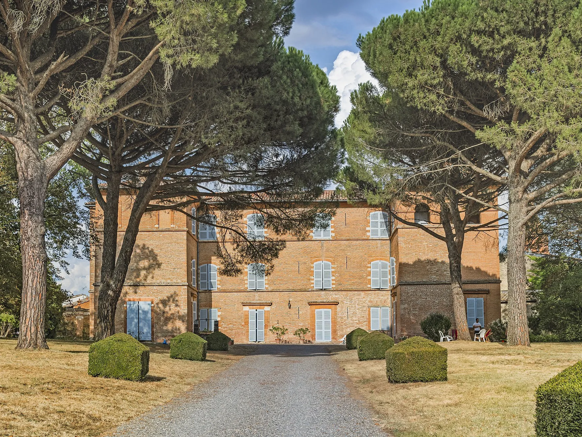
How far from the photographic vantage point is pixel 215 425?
796 cm

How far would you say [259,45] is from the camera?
1494 centimetres

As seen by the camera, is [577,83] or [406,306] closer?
[577,83]

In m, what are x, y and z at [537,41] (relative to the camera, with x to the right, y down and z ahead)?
(6.21, -4.45, 15.34)

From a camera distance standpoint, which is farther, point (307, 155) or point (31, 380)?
point (307, 155)

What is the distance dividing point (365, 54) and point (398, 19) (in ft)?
5.52

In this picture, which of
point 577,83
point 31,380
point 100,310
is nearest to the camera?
point 31,380

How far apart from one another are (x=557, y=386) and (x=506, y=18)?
480 inches

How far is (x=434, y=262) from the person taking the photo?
1165 inches

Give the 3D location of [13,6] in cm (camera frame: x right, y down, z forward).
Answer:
(-606, -461, 1341)

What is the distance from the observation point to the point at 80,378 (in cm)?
1058

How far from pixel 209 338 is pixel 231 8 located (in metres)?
14.3

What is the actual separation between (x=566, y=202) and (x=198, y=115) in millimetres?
9809

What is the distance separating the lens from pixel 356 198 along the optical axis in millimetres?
21671

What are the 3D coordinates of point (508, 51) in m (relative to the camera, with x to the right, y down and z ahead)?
(5.54, -4.25, 15.54)

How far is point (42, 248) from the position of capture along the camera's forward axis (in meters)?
13.0

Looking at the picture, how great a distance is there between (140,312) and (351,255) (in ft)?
37.6

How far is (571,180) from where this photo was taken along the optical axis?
1552 cm

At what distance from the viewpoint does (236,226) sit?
72.8 ft

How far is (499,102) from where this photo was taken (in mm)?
16598

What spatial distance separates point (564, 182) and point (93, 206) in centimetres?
2237

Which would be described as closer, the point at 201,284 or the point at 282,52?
the point at 282,52

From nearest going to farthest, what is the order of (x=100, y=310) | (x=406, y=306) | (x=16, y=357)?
(x=16, y=357), (x=100, y=310), (x=406, y=306)
